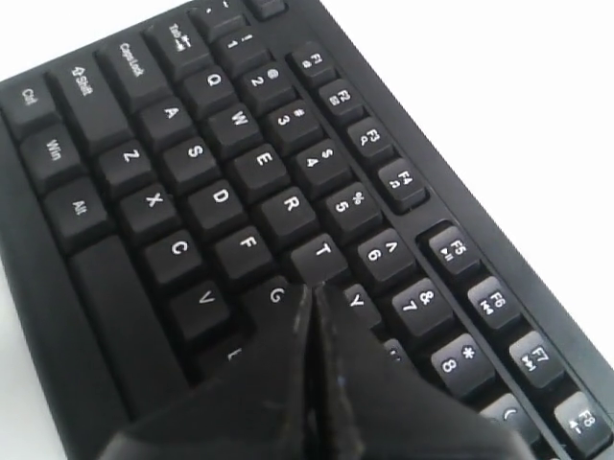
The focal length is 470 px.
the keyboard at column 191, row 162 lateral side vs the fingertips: left
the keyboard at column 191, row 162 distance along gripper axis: 5.5 centimetres
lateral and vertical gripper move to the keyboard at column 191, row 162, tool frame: left by 4.0 centimetres, up by 3.3 centimetres
